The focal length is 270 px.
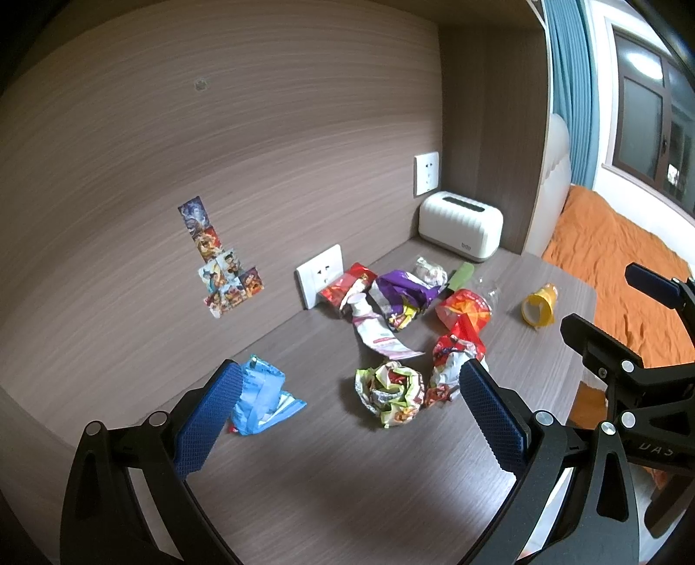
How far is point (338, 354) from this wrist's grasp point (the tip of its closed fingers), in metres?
0.255

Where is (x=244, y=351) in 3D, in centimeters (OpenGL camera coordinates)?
(-16.4, -9.6, -39.8)

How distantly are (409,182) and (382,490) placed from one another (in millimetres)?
516

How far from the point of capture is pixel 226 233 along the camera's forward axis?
0.979 ft

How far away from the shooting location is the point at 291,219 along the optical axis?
1.166 ft

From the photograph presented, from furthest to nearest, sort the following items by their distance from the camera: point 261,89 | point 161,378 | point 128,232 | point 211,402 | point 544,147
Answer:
point 544,147
point 161,378
point 261,89
point 128,232
point 211,402

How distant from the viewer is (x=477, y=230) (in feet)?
1.500

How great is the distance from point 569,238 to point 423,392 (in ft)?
4.238

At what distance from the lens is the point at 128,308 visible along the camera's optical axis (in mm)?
240

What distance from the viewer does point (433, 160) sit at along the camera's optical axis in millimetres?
506

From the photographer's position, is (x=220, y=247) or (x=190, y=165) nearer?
(x=190, y=165)

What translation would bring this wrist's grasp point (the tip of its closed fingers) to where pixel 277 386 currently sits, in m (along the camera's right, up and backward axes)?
(-0.080, -0.073, -0.153)

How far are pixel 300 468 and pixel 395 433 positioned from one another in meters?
0.120

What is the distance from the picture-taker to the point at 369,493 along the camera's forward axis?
228mm

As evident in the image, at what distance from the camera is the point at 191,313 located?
0.309m

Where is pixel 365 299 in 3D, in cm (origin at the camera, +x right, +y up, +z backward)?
(2.8, -1.3, -40.7)

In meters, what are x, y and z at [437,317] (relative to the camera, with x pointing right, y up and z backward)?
(0.144, -0.043, -0.410)

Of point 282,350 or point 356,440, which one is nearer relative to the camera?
point 356,440

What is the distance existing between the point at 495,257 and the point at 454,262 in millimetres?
103

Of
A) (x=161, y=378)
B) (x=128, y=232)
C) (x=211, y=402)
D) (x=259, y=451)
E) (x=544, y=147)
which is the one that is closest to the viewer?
(x=211, y=402)

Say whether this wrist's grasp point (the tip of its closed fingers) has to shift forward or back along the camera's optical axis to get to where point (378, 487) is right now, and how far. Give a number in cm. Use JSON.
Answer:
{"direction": "forward", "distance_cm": 10.2}

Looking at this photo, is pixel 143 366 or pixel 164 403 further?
pixel 164 403

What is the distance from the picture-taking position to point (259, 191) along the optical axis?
302 mm

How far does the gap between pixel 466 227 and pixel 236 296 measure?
426 millimetres

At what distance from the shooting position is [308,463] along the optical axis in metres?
0.261

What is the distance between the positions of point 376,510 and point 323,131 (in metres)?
0.467

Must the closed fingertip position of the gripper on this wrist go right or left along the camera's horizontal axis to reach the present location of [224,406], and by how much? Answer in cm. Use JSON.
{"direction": "left", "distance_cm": 4.6}
